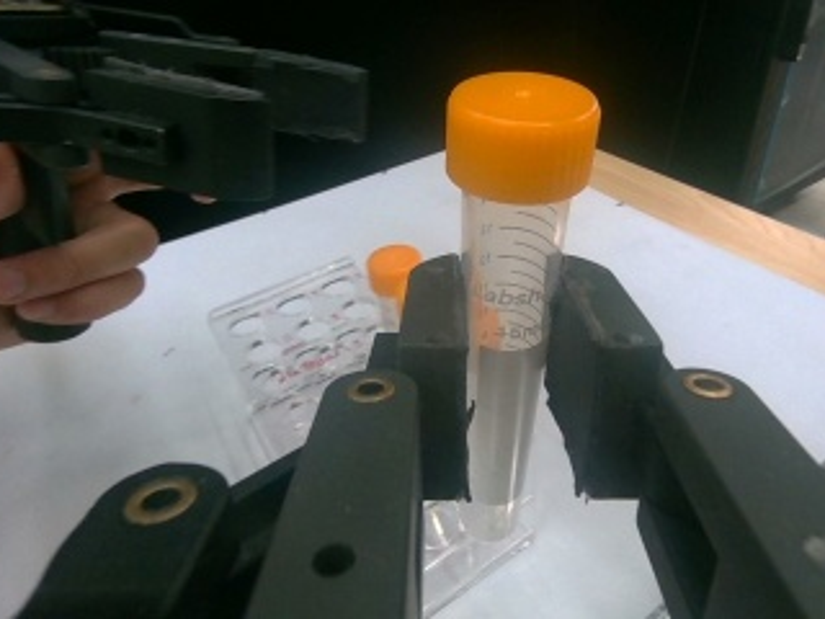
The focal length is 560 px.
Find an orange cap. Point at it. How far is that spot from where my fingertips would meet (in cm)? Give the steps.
Where the fingertips would meet: at (510, 342), depth: about 11.2 cm
Orange cap: at (522, 114), depth: about 6.6 cm
Forward = object depth - fingertip depth = 6.6 - 11.2 = -4.6 cm
Right of the fingertips: about -0.2 cm
Down from the fingertips: about -3.0 cm
Distance = sqrt(forward^2 + right^2 + down^2) = sqrt((-4.6)^2 + (-0.2)^2 + (-3.0)^2) = 5.5 cm
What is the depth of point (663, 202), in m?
0.52
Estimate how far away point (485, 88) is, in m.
0.07
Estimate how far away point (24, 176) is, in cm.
16.9
